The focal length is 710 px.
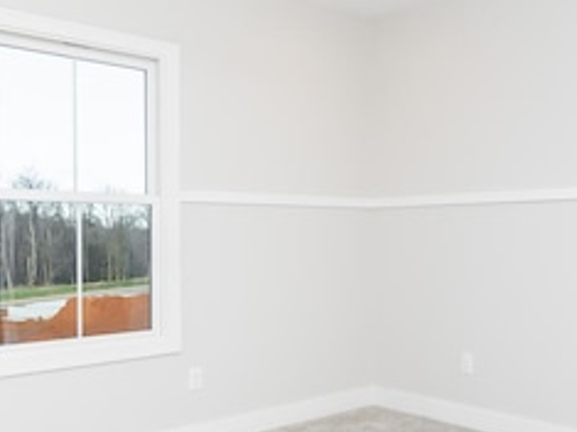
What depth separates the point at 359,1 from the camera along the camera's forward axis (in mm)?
4406

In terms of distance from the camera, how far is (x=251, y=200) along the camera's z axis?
4150 mm

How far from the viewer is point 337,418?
432 cm

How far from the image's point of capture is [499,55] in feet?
12.9

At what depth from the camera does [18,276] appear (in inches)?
138

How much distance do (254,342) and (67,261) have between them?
3.70ft

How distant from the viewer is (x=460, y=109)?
13.7 feet

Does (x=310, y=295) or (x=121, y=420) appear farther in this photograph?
(x=310, y=295)

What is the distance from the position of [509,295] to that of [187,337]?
5.87 ft

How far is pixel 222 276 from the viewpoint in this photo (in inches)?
159

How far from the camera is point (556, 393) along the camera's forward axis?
3574mm

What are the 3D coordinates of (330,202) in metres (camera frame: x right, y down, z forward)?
(0.29, -0.08, 4.53)

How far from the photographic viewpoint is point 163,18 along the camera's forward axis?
12.7 ft

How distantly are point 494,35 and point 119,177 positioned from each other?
2.22m

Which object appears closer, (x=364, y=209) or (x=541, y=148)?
(x=541, y=148)

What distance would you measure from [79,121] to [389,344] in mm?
2312

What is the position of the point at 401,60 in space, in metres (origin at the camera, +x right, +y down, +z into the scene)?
(0.76, -1.01, 4.60)

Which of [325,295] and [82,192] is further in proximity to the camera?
[325,295]

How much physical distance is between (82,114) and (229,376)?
1.60m

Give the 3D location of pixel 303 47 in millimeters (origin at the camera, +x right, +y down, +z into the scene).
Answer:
(120, -1036, 4451)

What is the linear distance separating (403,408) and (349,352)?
0.50 m
